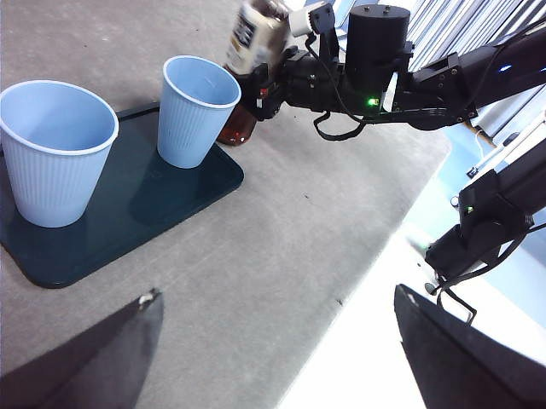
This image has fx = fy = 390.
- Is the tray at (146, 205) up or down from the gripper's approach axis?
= down
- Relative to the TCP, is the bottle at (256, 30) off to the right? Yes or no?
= No
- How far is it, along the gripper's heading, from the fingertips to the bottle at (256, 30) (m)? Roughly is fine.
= 0.36
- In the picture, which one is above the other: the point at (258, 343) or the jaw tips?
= The jaw tips
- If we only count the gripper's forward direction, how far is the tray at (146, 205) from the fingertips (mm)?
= 280
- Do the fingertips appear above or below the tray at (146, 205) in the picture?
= Below
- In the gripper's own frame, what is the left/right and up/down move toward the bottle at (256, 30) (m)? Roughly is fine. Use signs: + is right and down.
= [-0.03, -0.10]
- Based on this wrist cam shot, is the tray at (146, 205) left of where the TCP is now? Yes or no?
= Yes
